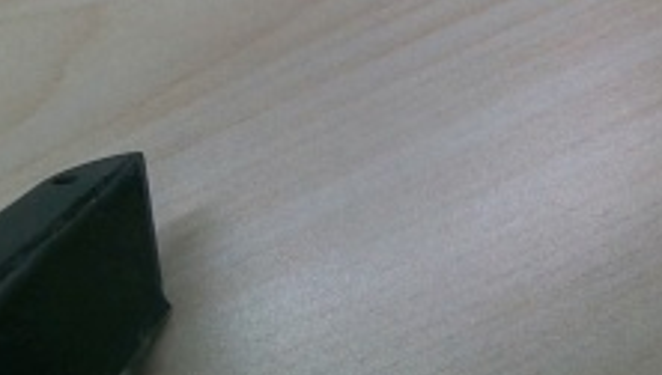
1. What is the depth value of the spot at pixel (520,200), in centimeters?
10.3 cm.
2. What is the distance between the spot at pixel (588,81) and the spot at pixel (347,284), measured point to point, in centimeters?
5.5 cm.
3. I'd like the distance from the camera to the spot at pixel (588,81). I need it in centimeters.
11.0 cm.
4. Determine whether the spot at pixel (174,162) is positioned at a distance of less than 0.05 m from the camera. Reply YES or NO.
NO.
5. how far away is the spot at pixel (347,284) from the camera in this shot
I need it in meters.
0.101 m.
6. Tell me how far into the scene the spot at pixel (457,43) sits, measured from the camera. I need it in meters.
0.116 m.
